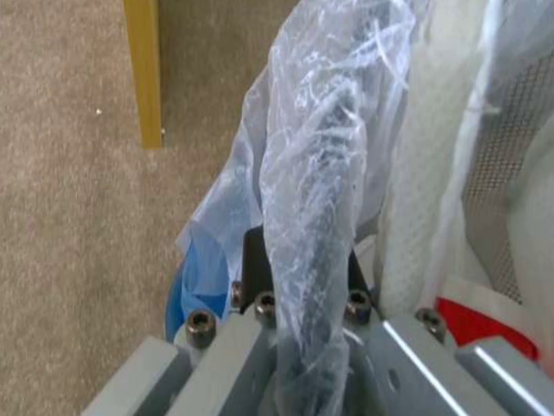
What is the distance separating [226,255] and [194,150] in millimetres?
310

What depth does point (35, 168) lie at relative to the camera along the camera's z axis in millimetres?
393

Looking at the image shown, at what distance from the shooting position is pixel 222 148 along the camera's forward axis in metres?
0.452

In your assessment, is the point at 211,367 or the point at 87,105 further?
the point at 87,105

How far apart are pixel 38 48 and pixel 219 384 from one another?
51.6 cm

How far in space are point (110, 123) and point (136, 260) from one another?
148 millimetres

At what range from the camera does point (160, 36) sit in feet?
1.625

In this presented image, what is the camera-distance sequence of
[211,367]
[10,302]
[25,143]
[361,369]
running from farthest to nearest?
1. [25,143]
2. [10,302]
3. [361,369]
4. [211,367]

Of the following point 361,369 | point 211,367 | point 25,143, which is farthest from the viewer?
point 25,143

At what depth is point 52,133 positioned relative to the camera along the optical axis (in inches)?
16.19

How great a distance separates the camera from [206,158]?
44.4 centimetres

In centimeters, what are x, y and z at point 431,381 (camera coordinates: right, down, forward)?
(3.3, 2.8, 7.4)

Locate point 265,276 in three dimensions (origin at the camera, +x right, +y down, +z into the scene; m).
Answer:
(-0.004, 0.017, 0.114)

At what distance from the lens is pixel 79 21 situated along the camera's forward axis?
47.2 cm

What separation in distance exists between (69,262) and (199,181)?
165 mm

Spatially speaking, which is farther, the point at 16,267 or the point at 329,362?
the point at 16,267

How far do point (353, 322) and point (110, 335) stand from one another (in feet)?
1.095

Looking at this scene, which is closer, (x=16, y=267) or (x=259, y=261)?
(x=259, y=261)

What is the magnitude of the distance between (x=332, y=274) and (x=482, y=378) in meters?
0.040

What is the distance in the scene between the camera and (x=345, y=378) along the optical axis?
0.317 ft

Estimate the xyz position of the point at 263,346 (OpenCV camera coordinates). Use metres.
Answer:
(-0.004, 0.029, 0.092)

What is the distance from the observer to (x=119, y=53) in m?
0.473

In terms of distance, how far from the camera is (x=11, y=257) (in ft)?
1.169
